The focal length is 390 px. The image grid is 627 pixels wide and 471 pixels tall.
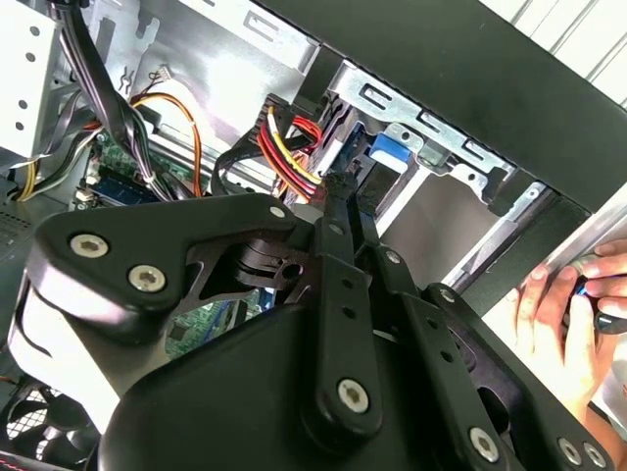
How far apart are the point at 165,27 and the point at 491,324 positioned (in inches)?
16.51

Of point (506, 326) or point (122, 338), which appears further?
point (506, 326)

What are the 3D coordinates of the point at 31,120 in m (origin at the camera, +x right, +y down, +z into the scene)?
(-0.115, -0.047, 0.158)

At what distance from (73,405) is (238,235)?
1.149 ft

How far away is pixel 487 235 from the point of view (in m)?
0.174

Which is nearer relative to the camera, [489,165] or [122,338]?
[122,338]

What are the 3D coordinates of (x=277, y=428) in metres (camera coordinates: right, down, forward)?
(-0.005, 0.031, 0.061)

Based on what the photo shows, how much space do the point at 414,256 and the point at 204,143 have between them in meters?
0.196

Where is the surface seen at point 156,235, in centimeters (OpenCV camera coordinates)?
(-3.2, 0.1, 8.1)

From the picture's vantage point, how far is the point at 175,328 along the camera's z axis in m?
0.417

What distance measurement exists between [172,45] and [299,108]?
19.9cm

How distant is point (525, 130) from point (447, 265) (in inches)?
3.77

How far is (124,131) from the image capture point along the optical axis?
22.8 cm

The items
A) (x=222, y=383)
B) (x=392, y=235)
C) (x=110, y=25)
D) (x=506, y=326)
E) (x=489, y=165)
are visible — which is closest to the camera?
(x=222, y=383)

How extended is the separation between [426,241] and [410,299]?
6.62 inches

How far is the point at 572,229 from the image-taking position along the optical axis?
0.163 meters

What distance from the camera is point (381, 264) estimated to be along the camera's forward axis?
117 mm

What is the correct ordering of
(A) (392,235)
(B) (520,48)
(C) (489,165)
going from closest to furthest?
(B) (520,48) → (C) (489,165) → (A) (392,235)

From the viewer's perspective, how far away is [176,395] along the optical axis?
0.058 meters

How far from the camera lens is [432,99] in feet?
0.459

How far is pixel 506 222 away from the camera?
170 mm

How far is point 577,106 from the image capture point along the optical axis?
139mm

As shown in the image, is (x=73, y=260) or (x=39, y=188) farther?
(x=39, y=188)
